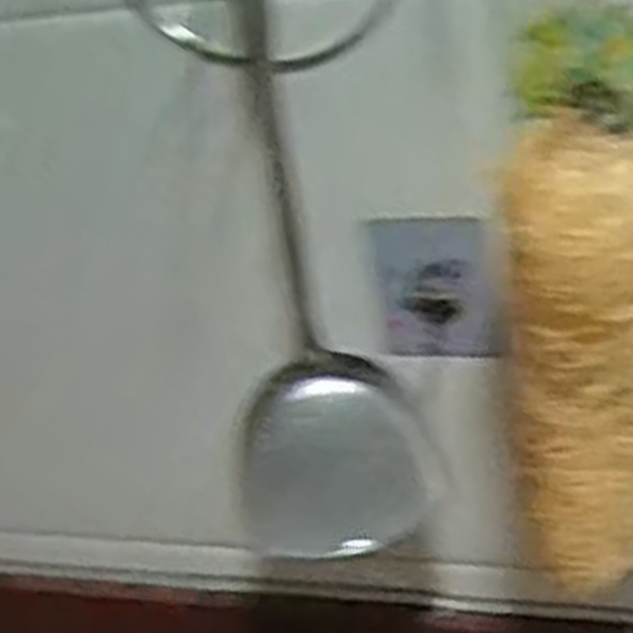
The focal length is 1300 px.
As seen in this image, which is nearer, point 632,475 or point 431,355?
point 632,475

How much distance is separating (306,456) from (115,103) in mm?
191

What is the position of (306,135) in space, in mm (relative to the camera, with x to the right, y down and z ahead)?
(-4, -81, 587)

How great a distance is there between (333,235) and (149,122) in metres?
0.101

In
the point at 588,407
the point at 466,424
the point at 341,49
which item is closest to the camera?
the point at 588,407

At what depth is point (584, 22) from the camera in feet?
1.739

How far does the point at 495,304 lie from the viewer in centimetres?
59.2

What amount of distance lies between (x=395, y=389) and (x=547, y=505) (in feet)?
0.422

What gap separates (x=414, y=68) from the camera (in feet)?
1.838

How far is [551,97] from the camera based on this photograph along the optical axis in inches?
21.81

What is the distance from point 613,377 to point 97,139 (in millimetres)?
264

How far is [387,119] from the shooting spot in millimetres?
582

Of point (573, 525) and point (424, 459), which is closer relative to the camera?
point (573, 525)

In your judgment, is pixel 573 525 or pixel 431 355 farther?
pixel 431 355

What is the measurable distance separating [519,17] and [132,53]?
17.2cm

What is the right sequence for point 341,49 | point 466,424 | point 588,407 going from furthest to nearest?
point 466,424 > point 341,49 > point 588,407

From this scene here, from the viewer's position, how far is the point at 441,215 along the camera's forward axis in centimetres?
59.6

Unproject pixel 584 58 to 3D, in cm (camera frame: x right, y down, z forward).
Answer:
(11.2, -10.8, 53.9)

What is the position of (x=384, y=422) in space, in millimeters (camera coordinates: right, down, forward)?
(34, 53, 650)

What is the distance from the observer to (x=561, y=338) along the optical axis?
0.502m

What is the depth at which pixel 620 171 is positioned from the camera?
50.8 cm

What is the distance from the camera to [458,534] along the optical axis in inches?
26.71

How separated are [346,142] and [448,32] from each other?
73 mm
